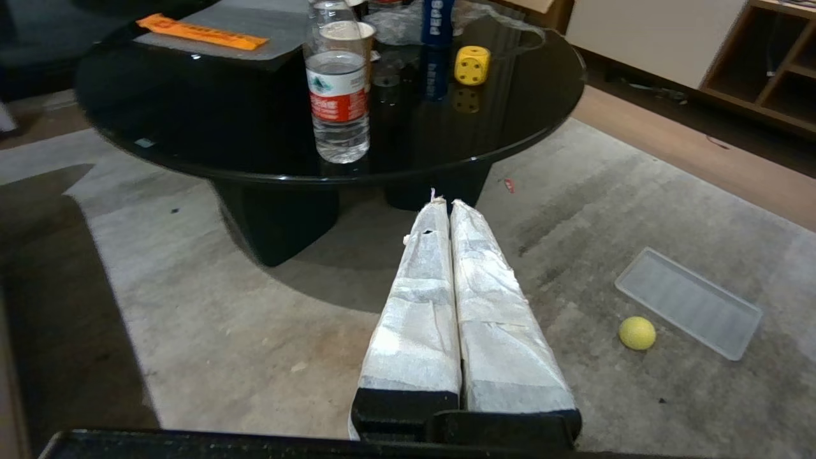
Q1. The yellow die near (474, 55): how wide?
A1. 5.4 cm.

